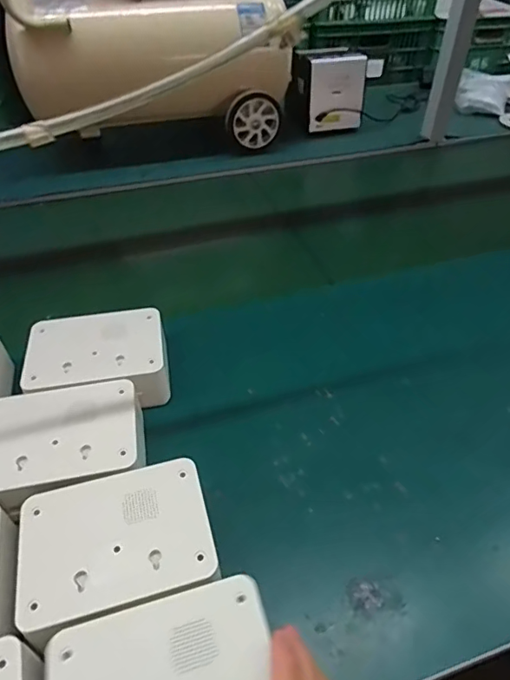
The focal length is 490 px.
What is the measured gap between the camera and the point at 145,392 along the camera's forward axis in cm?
49.6

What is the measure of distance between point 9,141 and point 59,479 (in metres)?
0.26

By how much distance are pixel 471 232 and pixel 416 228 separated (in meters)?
0.09

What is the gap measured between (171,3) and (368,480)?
2.857 feet

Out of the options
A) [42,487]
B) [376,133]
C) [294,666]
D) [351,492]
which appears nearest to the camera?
[294,666]

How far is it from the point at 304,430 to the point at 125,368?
19.2 centimetres

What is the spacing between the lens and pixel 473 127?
1.09m

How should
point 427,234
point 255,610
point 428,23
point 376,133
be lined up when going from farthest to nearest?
point 428,23
point 376,133
point 427,234
point 255,610

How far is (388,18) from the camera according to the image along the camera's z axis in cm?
155.7

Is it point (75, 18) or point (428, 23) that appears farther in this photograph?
point (428, 23)

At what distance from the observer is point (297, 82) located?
1.03 metres

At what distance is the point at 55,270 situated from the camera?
78.0cm

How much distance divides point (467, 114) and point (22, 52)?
0.92 meters

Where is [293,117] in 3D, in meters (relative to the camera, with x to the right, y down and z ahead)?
(0.087, -0.502, 1.100)

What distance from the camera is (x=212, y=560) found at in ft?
1.17

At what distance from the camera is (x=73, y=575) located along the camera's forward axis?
34.7 cm

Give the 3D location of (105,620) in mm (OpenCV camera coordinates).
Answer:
(-100, 188, 326)

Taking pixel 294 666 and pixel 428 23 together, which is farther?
pixel 428 23

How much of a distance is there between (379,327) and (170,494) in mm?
342

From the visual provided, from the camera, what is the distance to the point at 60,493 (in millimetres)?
393

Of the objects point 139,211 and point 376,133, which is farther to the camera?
point 376,133

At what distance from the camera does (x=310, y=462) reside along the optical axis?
18.52 inches

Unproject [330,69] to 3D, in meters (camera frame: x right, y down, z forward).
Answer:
(0.152, -0.540, 0.973)
